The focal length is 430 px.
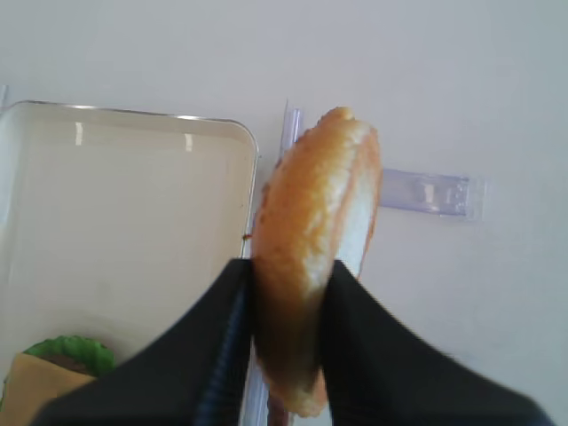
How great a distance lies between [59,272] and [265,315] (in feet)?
1.207

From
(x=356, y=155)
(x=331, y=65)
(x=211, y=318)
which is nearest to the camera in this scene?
(x=211, y=318)

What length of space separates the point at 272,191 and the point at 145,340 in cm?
33.0

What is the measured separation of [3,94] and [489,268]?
1.597ft

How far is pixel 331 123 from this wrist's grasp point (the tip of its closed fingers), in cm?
5.0

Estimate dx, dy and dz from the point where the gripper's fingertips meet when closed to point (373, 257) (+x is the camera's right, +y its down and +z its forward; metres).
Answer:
(0.075, 0.025, 0.253)

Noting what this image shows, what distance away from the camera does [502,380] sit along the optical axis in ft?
1.152

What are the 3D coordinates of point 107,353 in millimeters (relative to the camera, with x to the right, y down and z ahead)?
(-152, 131, 372)

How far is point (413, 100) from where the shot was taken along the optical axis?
38.6 cm

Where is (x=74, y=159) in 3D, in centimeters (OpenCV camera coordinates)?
(-20.5, -3.9, 42.1)

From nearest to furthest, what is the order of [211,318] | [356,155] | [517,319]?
[211,318] < [356,155] < [517,319]

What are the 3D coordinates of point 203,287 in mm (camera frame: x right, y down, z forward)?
(-75, 79, 391)

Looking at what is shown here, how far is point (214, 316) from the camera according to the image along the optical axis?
8.7cm

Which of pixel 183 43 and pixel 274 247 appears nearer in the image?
pixel 274 247

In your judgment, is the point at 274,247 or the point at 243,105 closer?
the point at 274,247

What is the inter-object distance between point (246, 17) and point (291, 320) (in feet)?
1.239

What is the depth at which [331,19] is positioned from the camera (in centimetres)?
40.7

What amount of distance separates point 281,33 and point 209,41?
71 millimetres

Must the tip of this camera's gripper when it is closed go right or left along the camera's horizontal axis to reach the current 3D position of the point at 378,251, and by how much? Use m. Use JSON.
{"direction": "right", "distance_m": 0.080}

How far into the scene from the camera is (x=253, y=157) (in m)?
0.396

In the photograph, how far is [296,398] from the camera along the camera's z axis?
115mm

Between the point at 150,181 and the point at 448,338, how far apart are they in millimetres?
297

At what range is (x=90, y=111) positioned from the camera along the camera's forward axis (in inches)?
16.22

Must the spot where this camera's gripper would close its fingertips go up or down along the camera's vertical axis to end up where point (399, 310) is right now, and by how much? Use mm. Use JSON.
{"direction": "down", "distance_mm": 68}

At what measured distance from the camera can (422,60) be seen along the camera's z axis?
38.9 cm

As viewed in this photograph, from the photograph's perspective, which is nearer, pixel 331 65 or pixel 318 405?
pixel 318 405

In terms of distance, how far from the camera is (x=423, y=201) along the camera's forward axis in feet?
1.228
